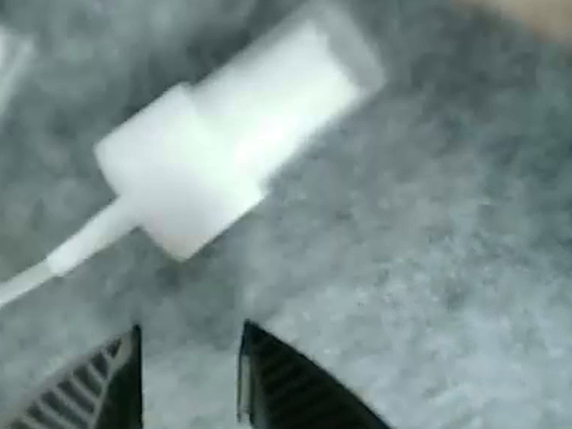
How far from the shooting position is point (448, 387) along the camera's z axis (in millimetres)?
157

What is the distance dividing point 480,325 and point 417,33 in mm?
65

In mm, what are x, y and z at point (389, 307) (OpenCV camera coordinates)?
(22, 20, 146)

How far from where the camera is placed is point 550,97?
0.129m

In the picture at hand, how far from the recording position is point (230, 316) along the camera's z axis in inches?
5.69

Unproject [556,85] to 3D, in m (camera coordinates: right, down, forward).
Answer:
(0.048, -0.023, 0.128)

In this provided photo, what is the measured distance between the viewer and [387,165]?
132mm

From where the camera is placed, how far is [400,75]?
12.4 cm

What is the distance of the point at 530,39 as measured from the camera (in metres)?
0.123

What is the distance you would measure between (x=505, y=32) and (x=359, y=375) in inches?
3.05

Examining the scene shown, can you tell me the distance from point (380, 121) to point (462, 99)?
0.015 meters

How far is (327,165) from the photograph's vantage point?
0.428 feet

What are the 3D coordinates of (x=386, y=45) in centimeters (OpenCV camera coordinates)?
(1.7, -3.0, 12.2)

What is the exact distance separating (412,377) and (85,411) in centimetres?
8.2

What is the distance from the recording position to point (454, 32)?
0.400 ft

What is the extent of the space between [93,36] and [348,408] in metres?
0.076

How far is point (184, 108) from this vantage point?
116 mm
